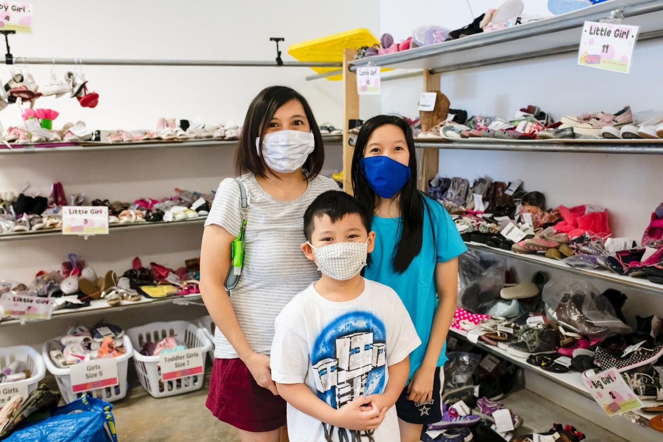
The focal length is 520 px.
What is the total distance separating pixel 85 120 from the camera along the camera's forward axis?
3502 millimetres

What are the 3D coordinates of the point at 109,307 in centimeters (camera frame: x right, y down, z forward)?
(-139, 54, 324)

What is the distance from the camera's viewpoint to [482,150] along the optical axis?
3.36 meters

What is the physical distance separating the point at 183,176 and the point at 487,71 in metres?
2.25

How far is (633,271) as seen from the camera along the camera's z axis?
208 centimetres

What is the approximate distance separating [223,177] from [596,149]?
270 cm

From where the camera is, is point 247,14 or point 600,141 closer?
point 600,141

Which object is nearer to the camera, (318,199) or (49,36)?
(318,199)

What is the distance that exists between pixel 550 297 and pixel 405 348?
151 centimetres

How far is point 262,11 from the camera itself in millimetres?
3887

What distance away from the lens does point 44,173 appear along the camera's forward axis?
3.46 meters

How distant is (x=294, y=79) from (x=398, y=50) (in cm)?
136

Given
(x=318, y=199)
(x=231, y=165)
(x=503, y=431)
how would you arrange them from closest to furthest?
(x=318, y=199) → (x=503, y=431) → (x=231, y=165)

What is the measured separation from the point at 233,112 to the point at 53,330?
2008 millimetres

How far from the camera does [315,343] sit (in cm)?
145

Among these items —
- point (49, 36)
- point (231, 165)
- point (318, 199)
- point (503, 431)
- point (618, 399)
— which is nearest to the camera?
point (318, 199)

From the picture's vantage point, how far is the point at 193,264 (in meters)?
3.83

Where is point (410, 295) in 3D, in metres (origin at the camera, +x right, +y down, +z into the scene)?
(0.25, 0.24, 1.68)

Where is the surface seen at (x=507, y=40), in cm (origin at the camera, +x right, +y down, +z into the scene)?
(77, -79, 225)

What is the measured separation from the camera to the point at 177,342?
3607 millimetres

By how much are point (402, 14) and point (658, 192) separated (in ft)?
7.79

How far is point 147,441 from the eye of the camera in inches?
110
